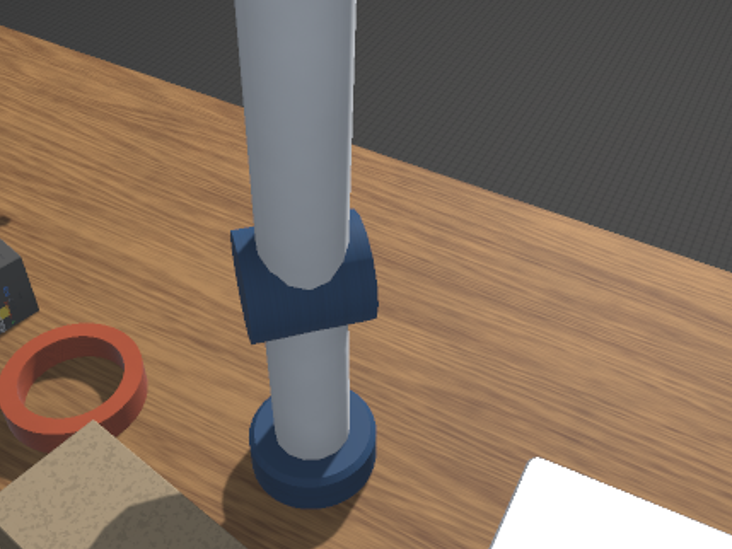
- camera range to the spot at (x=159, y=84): 100.7 cm
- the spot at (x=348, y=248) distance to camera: 51.9 cm
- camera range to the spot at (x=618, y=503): 63.5 cm
